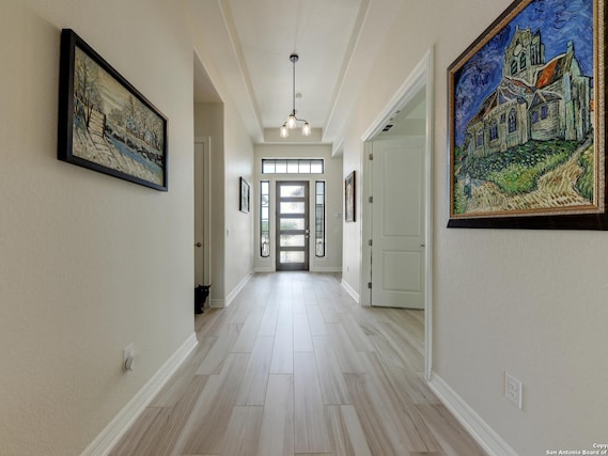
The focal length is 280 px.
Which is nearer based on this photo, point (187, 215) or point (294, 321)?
point (187, 215)

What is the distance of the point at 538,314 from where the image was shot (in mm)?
1127

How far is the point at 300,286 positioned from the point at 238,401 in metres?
3.31

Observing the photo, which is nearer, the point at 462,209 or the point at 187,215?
the point at 462,209

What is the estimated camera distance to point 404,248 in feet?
11.9

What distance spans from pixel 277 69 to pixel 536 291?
12.6ft

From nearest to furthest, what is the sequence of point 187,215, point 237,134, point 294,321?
point 187,215
point 294,321
point 237,134

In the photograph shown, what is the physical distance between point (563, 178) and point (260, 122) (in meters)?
5.11

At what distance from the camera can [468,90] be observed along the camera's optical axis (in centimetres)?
153

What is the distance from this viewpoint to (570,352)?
100 cm

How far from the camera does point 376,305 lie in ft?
12.2

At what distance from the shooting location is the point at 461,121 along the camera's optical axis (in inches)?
62.7

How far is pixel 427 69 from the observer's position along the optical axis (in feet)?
6.34

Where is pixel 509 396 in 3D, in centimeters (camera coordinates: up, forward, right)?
(-73, 125, 88)

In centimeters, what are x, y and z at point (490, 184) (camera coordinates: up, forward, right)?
(21, 136, 88)

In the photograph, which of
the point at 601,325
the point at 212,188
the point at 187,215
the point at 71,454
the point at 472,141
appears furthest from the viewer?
the point at 212,188

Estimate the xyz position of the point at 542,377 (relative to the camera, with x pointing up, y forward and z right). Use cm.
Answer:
(-57, 111, 90)

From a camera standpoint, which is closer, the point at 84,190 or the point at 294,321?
the point at 84,190

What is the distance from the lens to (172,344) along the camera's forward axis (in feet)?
6.78

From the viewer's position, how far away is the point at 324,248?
21.6 feet

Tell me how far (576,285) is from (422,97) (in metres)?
2.46

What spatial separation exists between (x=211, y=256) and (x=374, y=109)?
2.66 meters

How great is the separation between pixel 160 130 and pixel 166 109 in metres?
0.25
